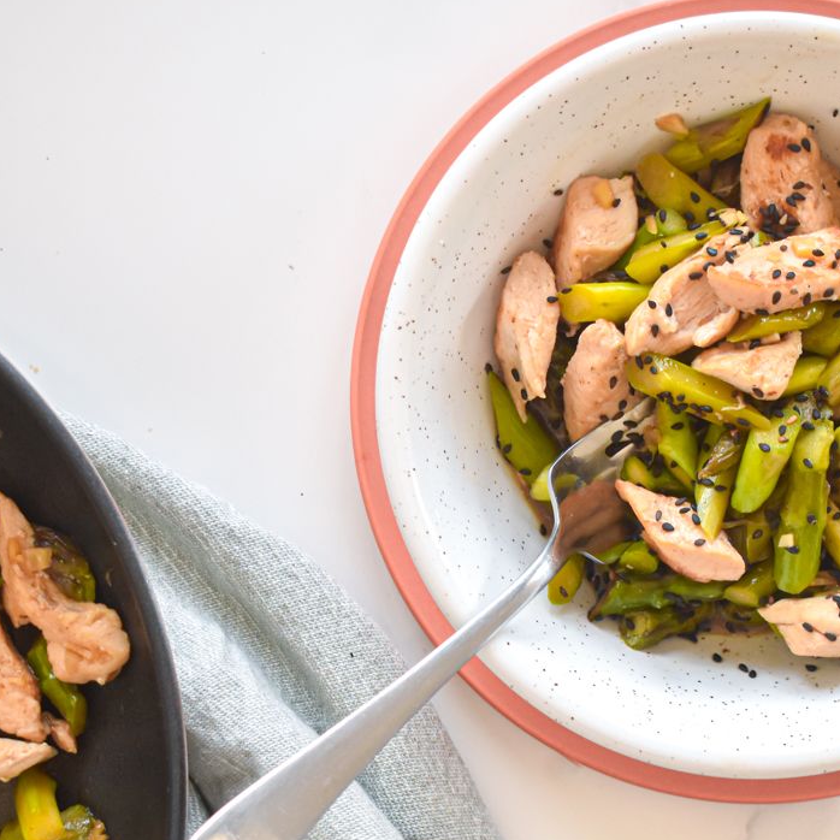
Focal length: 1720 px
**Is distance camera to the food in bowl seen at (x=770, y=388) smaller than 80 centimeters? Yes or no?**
yes

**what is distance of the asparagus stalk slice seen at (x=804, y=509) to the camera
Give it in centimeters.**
43.1 centimeters

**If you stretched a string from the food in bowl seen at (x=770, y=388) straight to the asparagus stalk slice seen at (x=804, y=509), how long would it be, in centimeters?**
3.2 centimeters

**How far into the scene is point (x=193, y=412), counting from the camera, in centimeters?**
46.4 centimeters

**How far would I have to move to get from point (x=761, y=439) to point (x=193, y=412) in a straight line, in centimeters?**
15.0 centimeters

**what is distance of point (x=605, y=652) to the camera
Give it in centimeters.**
44.1 centimeters

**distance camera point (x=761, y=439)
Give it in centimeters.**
42.8 centimeters

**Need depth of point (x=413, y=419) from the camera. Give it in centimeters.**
42.8 centimeters

